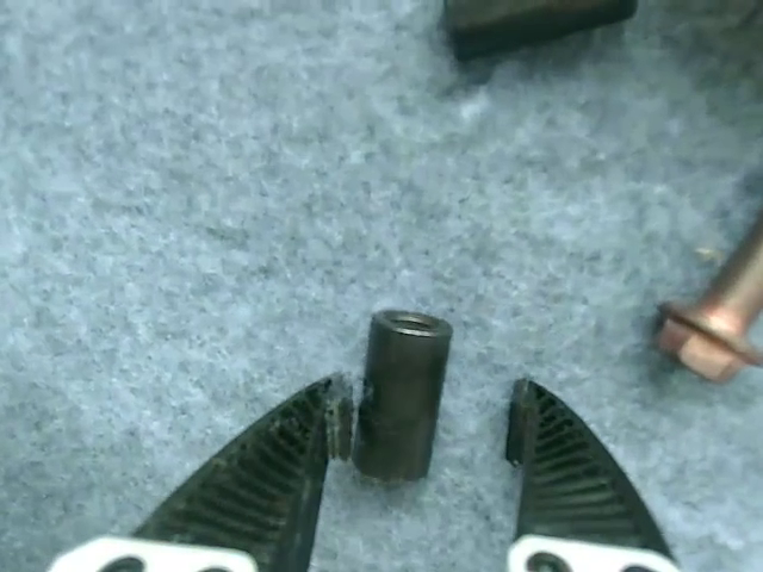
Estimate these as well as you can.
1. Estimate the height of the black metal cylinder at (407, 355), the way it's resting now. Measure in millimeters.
15 millimeters.
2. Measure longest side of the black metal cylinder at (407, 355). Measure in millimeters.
36 millimeters.
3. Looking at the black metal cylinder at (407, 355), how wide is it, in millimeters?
16 millimeters.
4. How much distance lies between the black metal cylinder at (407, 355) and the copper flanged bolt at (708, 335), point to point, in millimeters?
56 millimeters.
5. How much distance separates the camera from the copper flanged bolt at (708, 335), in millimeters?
99 millimeters.
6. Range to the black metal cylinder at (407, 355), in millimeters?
110 millimeters.
